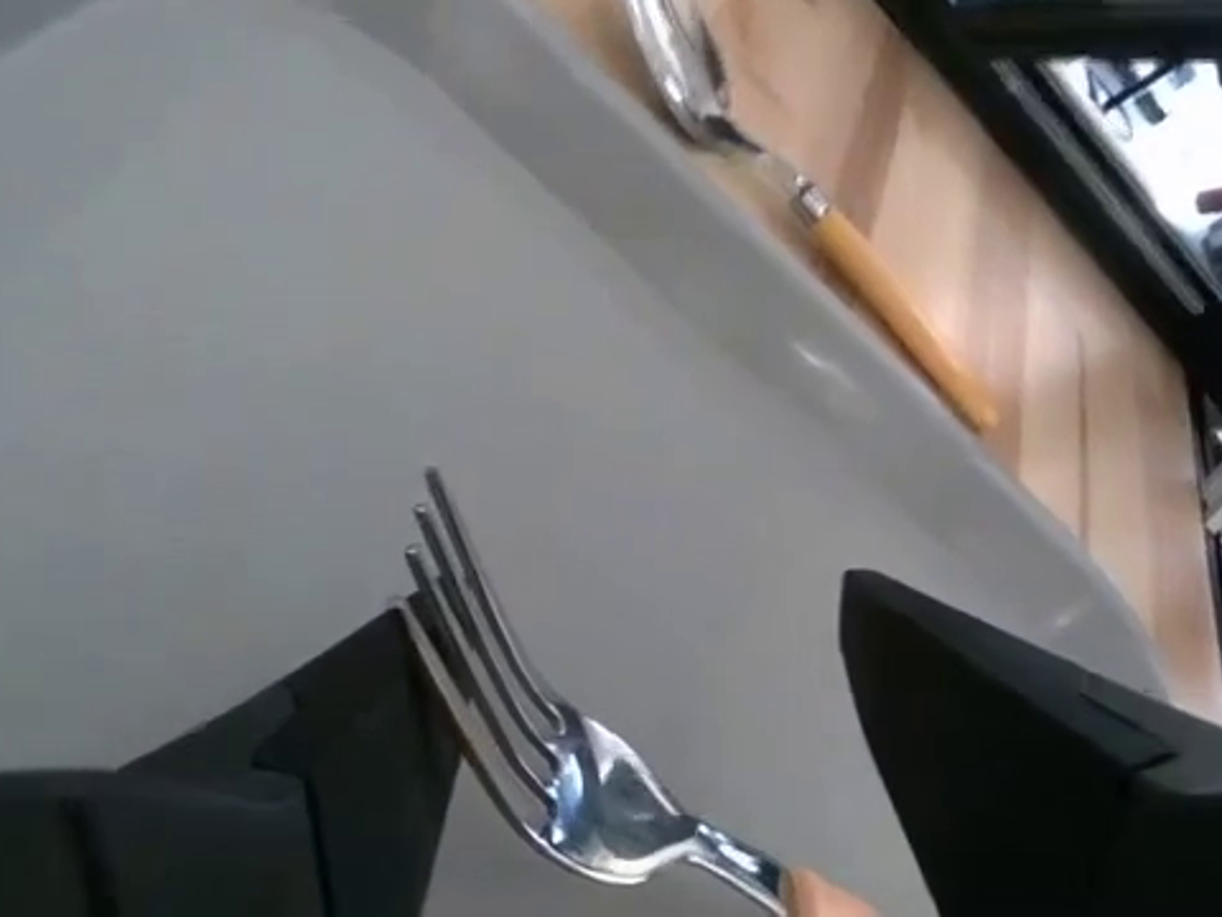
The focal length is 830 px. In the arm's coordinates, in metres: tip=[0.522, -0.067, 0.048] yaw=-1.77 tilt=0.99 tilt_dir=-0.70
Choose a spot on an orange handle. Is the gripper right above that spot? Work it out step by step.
Orange handle: pixel (841, 240)
Spot straight below the gripper: (488, 676)
Gap right in the picture ≈ 0.110 m
Gap up in the picture ≈ 0.148 m
Picture right, in the arm's axes = (cos(yaw), sin(yaw)) = (cos(-1.77), sin(-1.77)) = (-0.198, -0.980)
Picture up, in the arm's axes = (-sin(yaw), cos(yaw)) = (0.980, -0.198)
Move = gap right · picture right + gap up · picture up = 0.110 · (-0.198, -0.980) + 0.148 · (0.980, -0.198) = (0.123, -0.137) m
Target = tip + move = (0.522, -0.067) + (0.123, -0.137) = (0.645, -0.204) m
Distance to move = √(0.123² + (-0.137)²) = 0.184 m
Lined up (within 0.02 m)? 0.184 ≥ 0.02, so no
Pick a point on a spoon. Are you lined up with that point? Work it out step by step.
Spoon: pixel (706, 90)
Spot straight below the gripper: (488, 676)
Gap right in the picture ≈ 0.056 m
Gap up in the picture ≈ 0.177 m
Picture right, in the arm's axes = (cos(yaw), sin(yaw)) = (cos(-1.77), sin(-1.77)) = (-0.198, -0.980)
Picture up, in the arm's axes = (-sin(yaw), cos(yaw)) = (0.980, -0.198)
Move = gap right · picture right + gap up · picture up = 0.056 · (-0.198, -0.980) + 0.177 · (0.980, -0.198) = (0.162, -0.090) m
Target = tip + move = (0.522, -0.067) + (0.162, -0.090) = (0.684, -0.157) m
Distance to move = √(0.162² + (-0.090)²) = 0.185 m
Lined up (within 0.02 m)? 0.185 ≥ 0.02, so no
